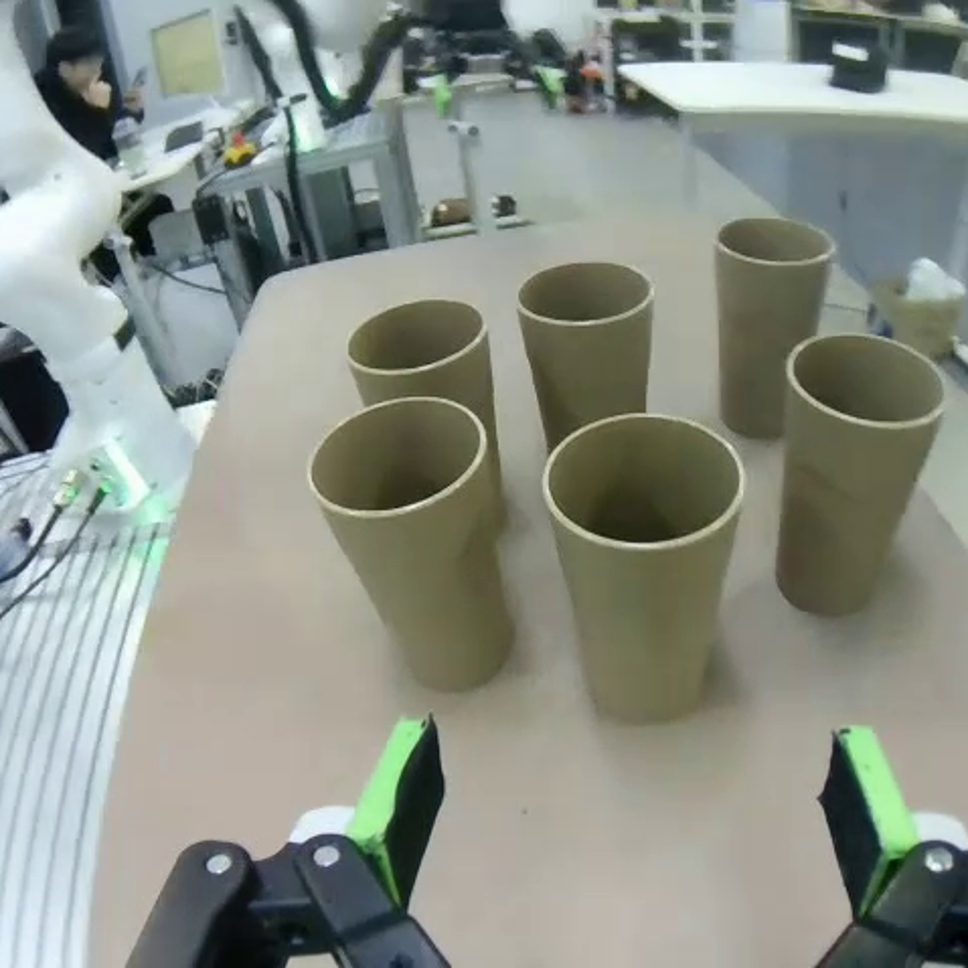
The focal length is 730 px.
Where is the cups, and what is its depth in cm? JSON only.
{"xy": [642, 566], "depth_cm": 28.5}
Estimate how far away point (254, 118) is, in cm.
231.8
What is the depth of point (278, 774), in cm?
38.1
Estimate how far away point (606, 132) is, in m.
4.454
